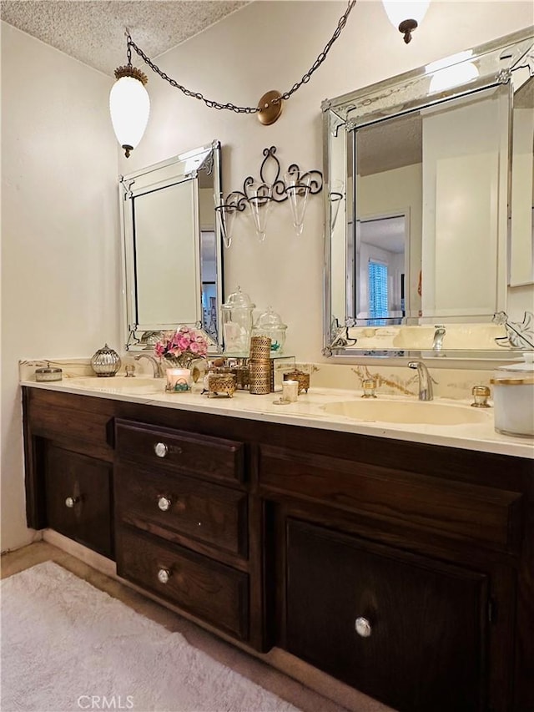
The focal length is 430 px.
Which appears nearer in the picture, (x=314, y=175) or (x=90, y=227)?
(x=314, y=175)

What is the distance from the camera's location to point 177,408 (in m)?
1.33

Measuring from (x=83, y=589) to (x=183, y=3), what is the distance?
7.94ft

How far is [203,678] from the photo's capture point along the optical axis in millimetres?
1216

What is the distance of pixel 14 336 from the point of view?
2.00 metres

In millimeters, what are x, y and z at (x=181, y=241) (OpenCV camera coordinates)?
(-412, -551, 2070)

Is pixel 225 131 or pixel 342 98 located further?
pixel 225 131

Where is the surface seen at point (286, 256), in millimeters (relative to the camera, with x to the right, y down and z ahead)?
(79, -400, 1733)

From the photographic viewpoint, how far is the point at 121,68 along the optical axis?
1801 millimetres

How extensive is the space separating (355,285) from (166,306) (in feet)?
3.34

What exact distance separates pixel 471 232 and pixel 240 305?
90cm

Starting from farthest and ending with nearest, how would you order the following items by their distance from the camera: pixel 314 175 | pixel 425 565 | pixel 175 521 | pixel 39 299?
pixel 39 299
pixel 314 175
pixel 175 521
pixel 425 565

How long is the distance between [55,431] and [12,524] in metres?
0.55

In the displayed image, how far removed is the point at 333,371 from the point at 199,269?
83cm

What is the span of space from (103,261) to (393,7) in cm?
173

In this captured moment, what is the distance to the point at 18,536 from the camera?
202 centimetres

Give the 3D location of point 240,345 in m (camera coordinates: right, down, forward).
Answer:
(-0.11, -0.04, 1.77)

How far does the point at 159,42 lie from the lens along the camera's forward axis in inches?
79.8

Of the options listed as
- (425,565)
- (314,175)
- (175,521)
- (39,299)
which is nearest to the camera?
(425,565)

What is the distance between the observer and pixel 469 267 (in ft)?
4.35

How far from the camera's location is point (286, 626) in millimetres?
1162

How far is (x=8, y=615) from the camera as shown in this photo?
4.98 feet

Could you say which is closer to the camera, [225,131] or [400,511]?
[400,511]
